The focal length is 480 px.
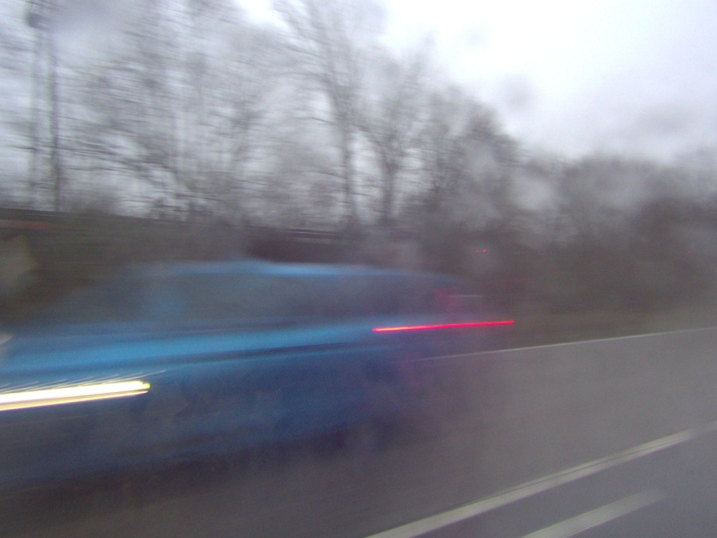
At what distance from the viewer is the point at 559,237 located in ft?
73.4

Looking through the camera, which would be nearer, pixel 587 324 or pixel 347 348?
pixel 347 348

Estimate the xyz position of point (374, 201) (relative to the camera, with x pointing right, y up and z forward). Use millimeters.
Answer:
(676, 2777, 20674)

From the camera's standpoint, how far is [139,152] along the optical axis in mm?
17945

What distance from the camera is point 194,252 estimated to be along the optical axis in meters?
11.6

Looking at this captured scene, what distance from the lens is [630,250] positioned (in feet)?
74.5

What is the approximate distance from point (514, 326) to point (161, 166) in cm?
2165

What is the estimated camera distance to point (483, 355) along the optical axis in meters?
4.60

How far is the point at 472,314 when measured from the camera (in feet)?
15.0

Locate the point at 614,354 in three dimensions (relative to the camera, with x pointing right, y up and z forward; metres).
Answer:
(4.49, -1.43, 8.58)

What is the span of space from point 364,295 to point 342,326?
88cm

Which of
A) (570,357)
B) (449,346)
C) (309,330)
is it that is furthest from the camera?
(570,357)

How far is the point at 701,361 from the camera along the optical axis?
808 cm

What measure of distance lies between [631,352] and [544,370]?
2.76 meters

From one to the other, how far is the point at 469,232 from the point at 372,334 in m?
17.8

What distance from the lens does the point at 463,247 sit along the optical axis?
70.5 ft

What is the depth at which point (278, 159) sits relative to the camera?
1882cm

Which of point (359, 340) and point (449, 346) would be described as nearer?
point (359, 340)

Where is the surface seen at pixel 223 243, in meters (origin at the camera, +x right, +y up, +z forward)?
(-3.92, 0.71, 13.83)

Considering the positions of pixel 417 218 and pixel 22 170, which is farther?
pixel 417 218

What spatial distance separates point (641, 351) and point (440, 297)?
6.45 m

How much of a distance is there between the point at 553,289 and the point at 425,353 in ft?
47.7

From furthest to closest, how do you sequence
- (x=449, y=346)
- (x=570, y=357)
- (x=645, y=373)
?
(x=570, y=357) > (x=645, y=373) > (x=449, y=346)
